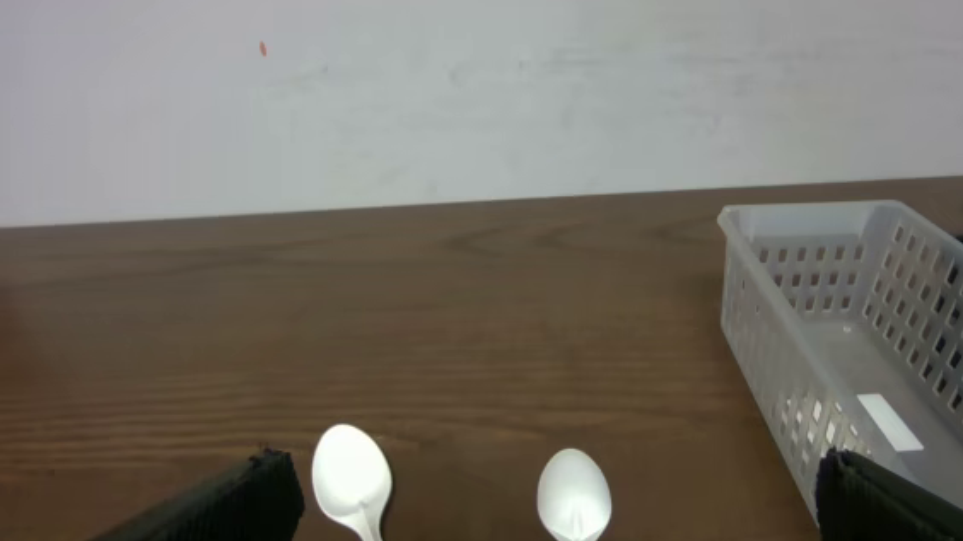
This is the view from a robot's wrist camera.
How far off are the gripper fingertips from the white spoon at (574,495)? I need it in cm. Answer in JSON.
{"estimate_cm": 20.2}
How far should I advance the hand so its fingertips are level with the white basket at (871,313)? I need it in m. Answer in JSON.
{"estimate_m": 0.274}
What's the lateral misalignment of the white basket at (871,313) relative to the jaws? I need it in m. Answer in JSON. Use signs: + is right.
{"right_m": 0.229}
